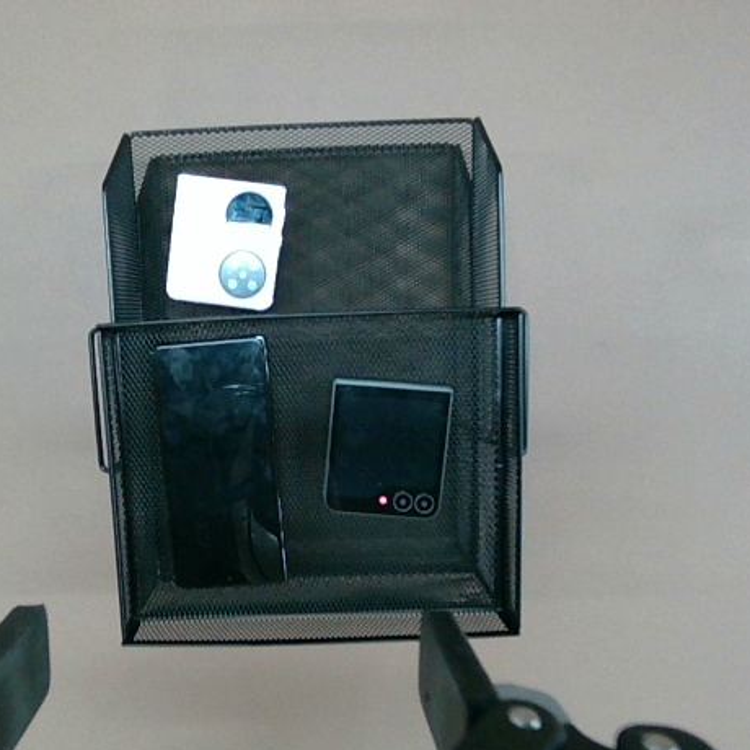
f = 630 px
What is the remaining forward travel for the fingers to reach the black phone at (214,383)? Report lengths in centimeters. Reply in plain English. Moving straight along its axis, the tool tip reaches the level of the black phone at (214,383) after 24.7 centimetres.
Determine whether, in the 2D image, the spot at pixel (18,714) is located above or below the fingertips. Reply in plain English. In the 2D image, the spot at pixel (18,714) is below the fingertips.
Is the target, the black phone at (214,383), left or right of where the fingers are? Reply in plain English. For alignment with the black phone at (214,383), the direction of travel is left.
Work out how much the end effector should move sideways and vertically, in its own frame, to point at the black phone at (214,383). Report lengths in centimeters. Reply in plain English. The alignment correction needed for the black phone at (214,383) in gripper coordinates is 3.0 centimetres to the left and 3.8 centimetres up.
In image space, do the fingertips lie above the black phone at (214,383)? No.
